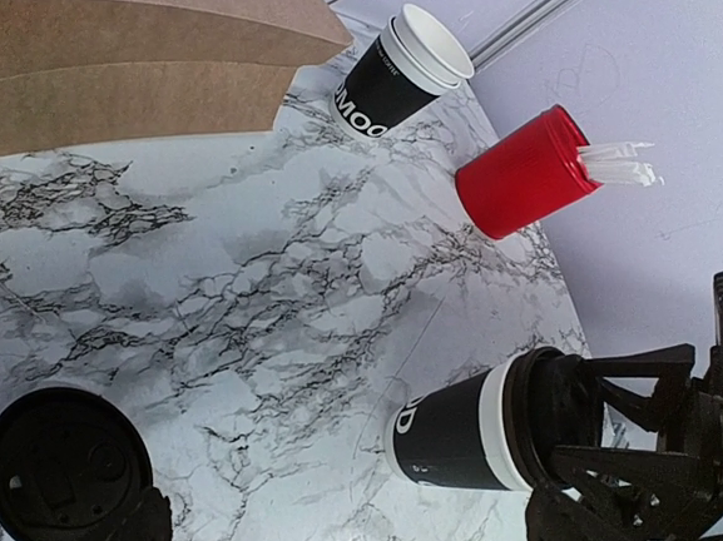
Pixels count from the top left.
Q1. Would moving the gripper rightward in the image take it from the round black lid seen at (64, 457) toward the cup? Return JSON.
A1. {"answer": "yes"}

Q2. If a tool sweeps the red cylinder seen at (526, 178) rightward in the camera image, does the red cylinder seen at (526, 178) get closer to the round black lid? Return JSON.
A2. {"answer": "no"}

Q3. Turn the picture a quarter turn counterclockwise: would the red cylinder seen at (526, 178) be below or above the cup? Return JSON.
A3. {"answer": "above"}

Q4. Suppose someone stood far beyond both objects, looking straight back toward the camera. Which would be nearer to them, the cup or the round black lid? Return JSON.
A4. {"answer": "the cup"}

